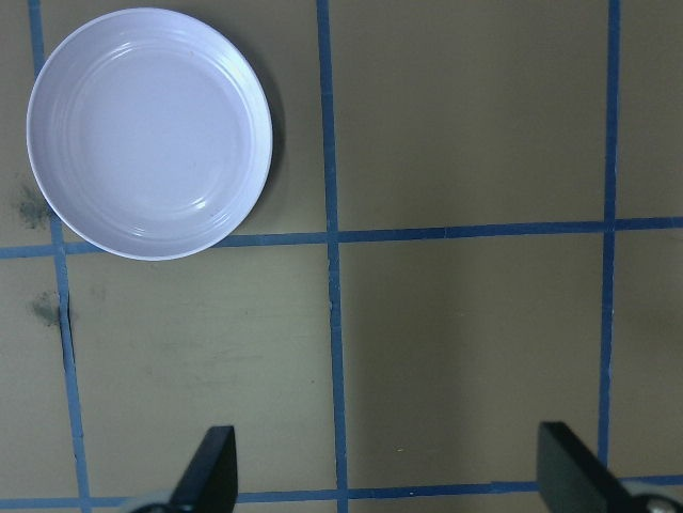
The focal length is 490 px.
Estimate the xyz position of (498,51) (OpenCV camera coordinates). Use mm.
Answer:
(126, -167, 409)

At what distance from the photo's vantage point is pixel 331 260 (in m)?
0.429

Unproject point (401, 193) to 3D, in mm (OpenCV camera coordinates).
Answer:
(46, -51, 423)

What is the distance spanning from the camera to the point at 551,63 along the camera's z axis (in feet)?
1.344

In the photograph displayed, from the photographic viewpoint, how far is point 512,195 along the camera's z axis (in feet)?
1.386

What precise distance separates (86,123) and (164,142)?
0.066 meters

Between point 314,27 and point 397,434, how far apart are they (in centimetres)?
36.0

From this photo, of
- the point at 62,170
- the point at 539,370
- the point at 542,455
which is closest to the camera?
the point at 542,455

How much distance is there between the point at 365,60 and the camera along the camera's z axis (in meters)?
0.410

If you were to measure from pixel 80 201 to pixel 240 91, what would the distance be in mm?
163

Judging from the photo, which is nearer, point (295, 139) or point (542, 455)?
point (542, 455)

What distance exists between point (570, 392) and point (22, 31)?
56.5 centimetres

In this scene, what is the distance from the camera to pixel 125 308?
0.435 m

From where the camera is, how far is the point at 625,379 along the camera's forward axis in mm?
441

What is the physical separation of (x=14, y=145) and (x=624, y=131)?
519mm

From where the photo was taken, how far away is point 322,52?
0.410m

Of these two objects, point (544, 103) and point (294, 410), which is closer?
point (544, 103)

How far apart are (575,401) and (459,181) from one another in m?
0.225

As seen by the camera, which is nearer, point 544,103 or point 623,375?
point 544,103

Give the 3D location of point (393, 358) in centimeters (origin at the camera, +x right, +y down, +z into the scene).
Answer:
(4.1, 9.3, 44.0)

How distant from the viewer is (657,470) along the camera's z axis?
45.1 centimetres

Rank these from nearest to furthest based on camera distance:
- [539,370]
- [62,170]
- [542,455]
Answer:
1. [542,455]
2. [62,170]
3. [539,370]

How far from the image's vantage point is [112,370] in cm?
44.2
